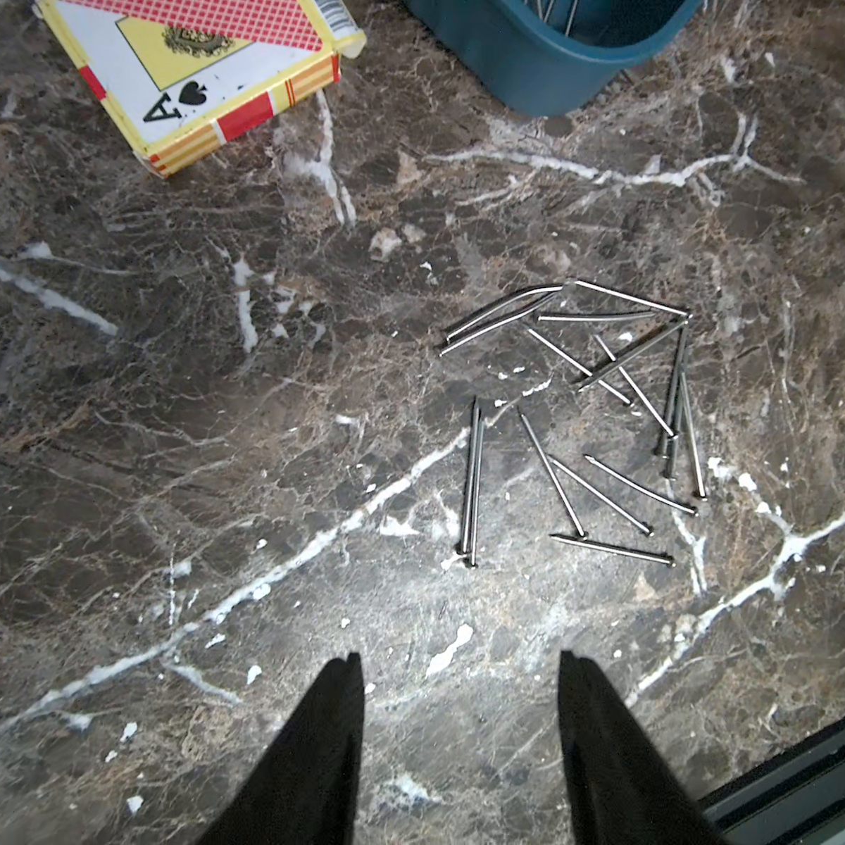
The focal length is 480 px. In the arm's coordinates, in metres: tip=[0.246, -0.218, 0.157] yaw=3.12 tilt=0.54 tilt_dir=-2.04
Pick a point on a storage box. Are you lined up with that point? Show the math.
Storage box: at (191, 68)
Spot straight below the gripper: (391, 524)
Gap right in the image ~ -0.083 m
Gap up in the image ~ 0.182 m
Image right, in the arm's axes = (cos(yaw), sin(yaw)) = (cos(3.12), sin(3.12)) = (-1.000, 0.022)
Image up, in the arm's axes = (-sin(yaw), cos(yaw)) = (-0.022, -1.000)
Move = gap right * image right + gap up * image up = -0.083 * (-1.000, 0.022) + 0.182 * (-0.022, -1.000) = (0.079, -0.184) m
Goal = tip + move = (0.246, -0.218) + (0.079, -0.184) = (0.325, -0.402) m
Distance to move = sqrt(0.079**2 + (-0.184)**2) = 0.200 m
Lined up (within 0.02 m)? 0.200 >= 0.02, so no
